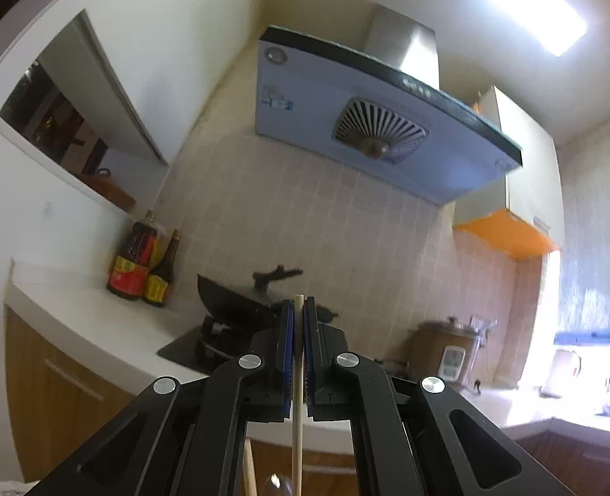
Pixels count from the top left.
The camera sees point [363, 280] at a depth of 104 cm.
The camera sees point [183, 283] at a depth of 92 cm.
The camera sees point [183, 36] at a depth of 60 cm.
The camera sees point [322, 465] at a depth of 36 cm.
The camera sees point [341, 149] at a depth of 103 cm.
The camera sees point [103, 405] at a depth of 31 cm.
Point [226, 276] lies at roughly 95 cm from the camera.
